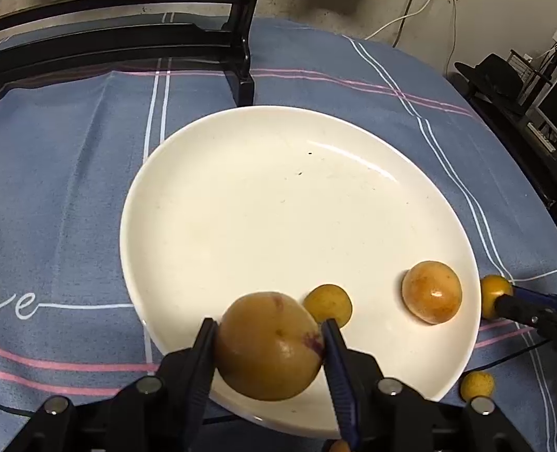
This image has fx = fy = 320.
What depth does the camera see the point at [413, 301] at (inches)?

7.9 inches.

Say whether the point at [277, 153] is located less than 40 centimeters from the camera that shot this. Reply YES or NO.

YES.

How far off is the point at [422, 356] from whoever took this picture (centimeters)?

18.8 centimeters.

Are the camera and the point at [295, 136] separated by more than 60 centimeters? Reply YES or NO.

NO.

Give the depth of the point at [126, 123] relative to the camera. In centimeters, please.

26.2 centimeters.

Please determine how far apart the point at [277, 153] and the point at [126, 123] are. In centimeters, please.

14.3 centimeters.

